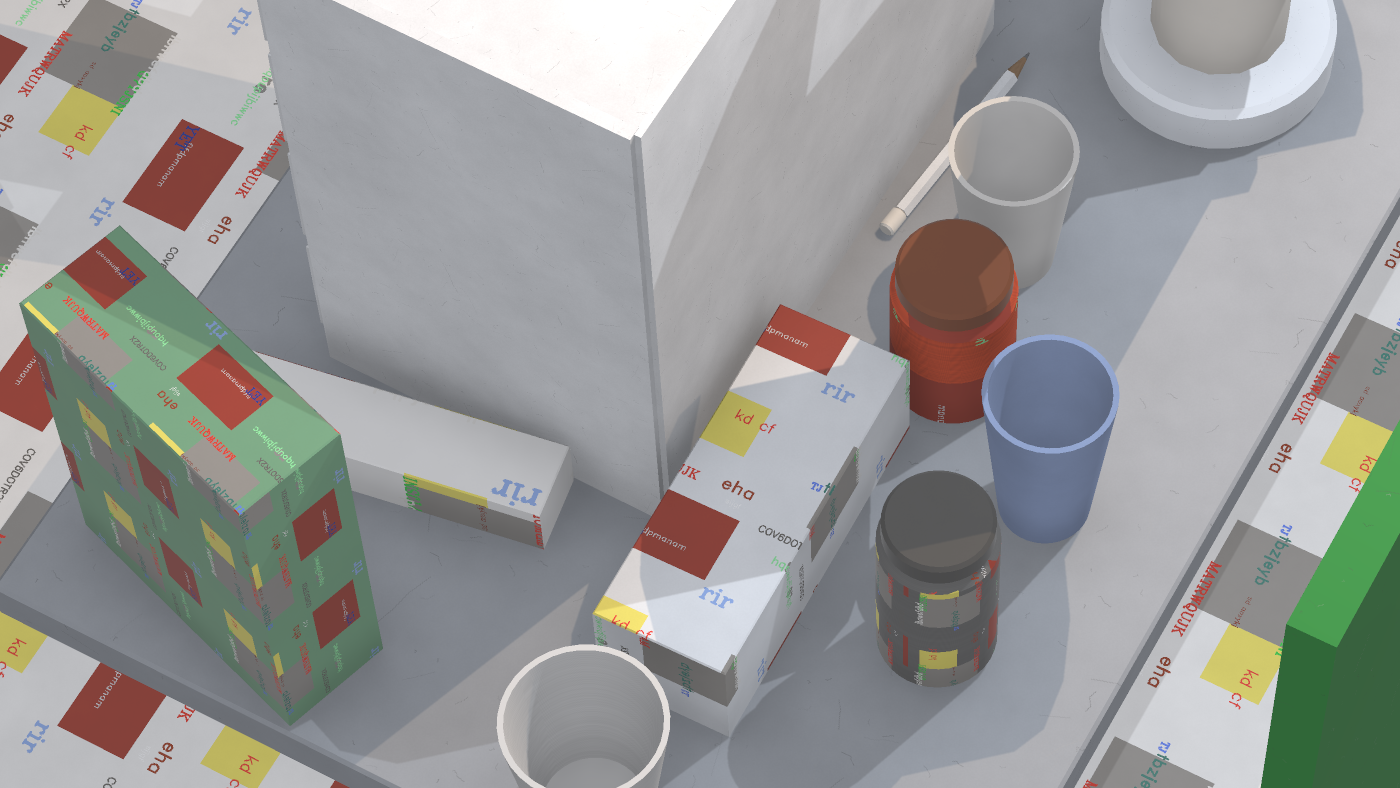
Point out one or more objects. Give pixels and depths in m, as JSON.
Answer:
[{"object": "jar", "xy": [952, 314], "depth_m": 2.362}, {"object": "box", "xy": [206, 473], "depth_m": 2.201}]

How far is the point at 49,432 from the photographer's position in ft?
10.87

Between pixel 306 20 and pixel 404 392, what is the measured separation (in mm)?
323

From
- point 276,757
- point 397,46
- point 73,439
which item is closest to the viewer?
point 397,46

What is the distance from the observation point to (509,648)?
7.863 feet

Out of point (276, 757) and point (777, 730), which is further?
point (276, 757)

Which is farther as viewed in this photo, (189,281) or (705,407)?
(189,281)

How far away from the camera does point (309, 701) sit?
2376 mm

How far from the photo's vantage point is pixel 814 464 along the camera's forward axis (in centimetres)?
236.4

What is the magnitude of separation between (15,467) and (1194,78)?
1094 mm

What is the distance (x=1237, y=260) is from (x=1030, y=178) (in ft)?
0.38

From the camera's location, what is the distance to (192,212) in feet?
11.15

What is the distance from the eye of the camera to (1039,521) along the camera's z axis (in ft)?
7.85

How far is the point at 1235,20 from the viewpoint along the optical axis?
97.23 inches

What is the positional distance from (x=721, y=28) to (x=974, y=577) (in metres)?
0.31

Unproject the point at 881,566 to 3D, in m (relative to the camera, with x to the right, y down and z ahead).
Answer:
(0.087, 0.082, 2.300)

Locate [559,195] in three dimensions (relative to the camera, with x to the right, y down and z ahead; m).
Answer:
(-0.064, -0.091, 2.204)

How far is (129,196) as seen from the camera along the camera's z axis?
3408 mm
